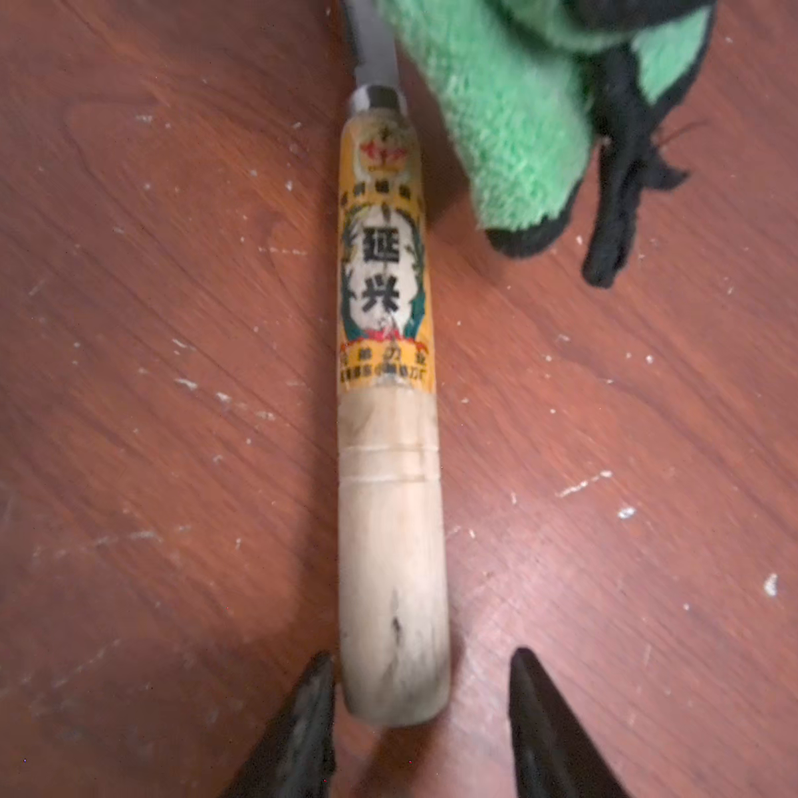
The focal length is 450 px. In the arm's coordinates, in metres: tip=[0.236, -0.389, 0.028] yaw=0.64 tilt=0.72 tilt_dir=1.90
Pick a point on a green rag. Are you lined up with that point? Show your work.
Green rag: at (515, 103)
Spot straight below the gripper: (426, 665)
Gap right in the picture ≈ 0.006 m
Gap up in the picture ≈ 0.094 m
Picture right, in the arm's axes = (cos(yaw), sin(yaw)) = (cos(0.64), sin(0.64)) = (0.802, 0.597)
Picture up, in the arm's axes = (-sin(yaw), cos(yaw)) = (-0.597, 0.802)
Move = gap right × picture right + gap up × picture up = 0.006 × (0.802, 0.597) + 0.094 × (-0.597, 0.802) = (-0.051, 0.079) m
Target = tip + move = (0.236, -0.389) + (-0.051, 0.079) = (0.185, -0.310) m
Distance to move = √((-0.051)² + 0.079²) = 0.094 m
Lined up (within 0.02 m)? 0.094 ≥ 0.02, so no
